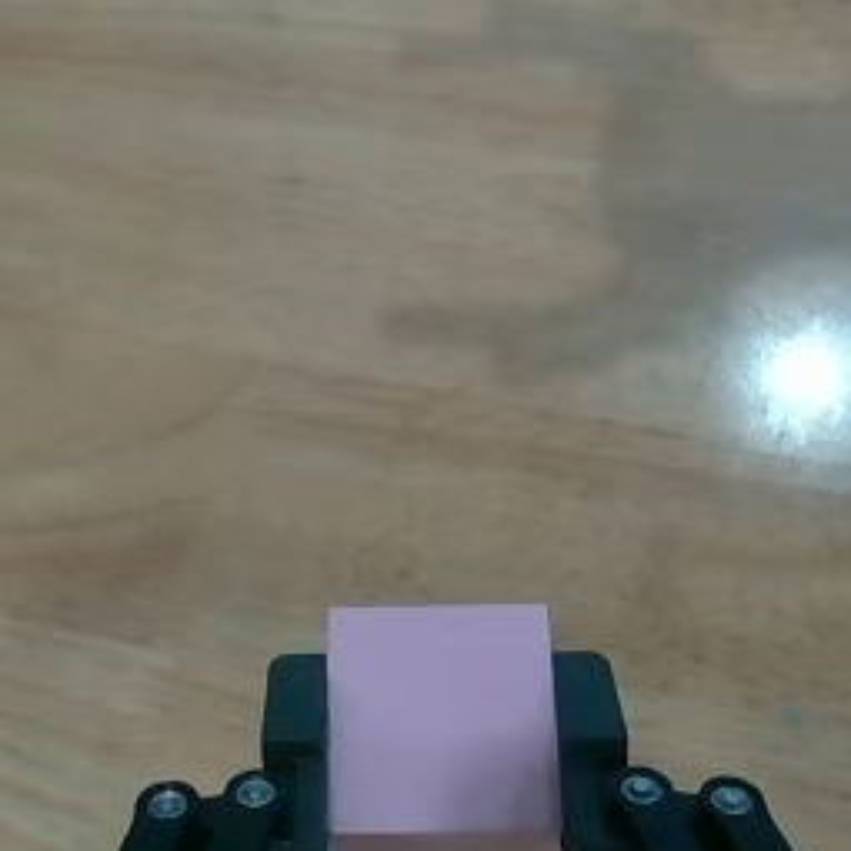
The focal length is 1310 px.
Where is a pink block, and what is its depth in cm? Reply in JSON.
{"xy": [445, 725], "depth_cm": 16.8}
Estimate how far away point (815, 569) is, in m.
0.283
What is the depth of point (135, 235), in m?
0.345
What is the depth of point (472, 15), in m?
0.375
